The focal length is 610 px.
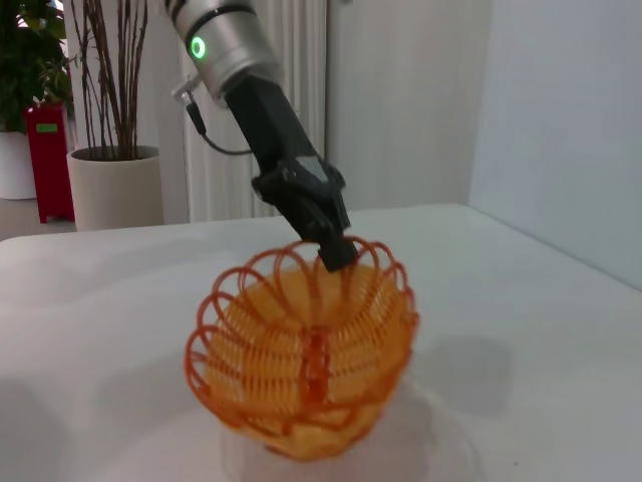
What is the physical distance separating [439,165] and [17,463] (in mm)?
920

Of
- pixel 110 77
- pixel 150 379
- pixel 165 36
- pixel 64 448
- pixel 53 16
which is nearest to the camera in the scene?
pixel 64 448

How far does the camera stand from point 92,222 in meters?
2.103

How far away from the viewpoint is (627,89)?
554mm

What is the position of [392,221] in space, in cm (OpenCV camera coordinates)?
(8.2, -2.6, 75.8)

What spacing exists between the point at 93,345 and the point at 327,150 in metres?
1.367

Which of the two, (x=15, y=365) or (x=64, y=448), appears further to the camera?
(x=15, y=365)

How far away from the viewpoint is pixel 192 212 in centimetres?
179.7

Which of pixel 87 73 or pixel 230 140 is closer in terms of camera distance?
pixel 230 140

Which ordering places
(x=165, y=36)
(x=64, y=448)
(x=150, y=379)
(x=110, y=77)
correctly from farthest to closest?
(x=110, y=77) > (x=165, y=36) > (x=150, y=379) > (x=64, y=448)

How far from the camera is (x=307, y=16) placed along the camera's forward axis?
1.580 meters

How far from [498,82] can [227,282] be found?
1.361 feet

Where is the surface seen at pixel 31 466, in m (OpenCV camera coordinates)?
(-0.157, 0.119, 0.325)

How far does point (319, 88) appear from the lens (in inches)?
64.86

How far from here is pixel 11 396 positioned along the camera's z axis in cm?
38.7

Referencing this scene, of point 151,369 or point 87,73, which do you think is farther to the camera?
point 87,73

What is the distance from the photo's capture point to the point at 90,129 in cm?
235.3

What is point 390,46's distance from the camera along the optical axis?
4.179 feet

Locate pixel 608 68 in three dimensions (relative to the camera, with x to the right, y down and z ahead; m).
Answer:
(0.262, -0.162, 0.573)

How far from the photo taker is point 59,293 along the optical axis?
537 mm

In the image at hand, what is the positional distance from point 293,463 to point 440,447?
0.273ft

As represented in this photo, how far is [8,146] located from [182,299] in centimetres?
285.5

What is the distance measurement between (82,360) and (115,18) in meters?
1.822
